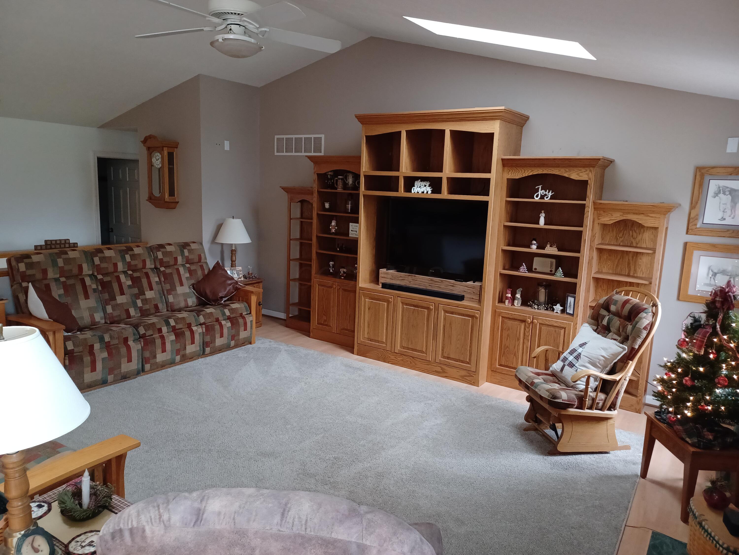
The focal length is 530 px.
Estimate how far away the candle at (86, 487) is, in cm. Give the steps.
Edge pixels: (85, 469), (85, 509)
True size ≈ 14.1 cm
Size in pixels = 509 − 469 = 40 px
Distance from the camera = focal length × true size ÷ size in pixels = 530 × 14.1 ÷ 40 = 186.8 cm
